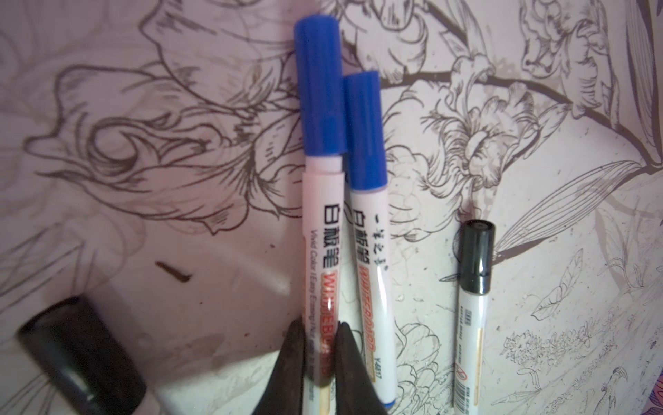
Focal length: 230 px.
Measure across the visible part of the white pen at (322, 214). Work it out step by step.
Real size: about 1.3 cm
Endpoints: (302, 215), (342, 214)
Size in pixels = sqrt((342 - 302)^2 + (215 - 214)^2) = 40 px
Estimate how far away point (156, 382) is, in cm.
8.0
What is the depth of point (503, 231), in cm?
13.7
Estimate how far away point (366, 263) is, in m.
0.088
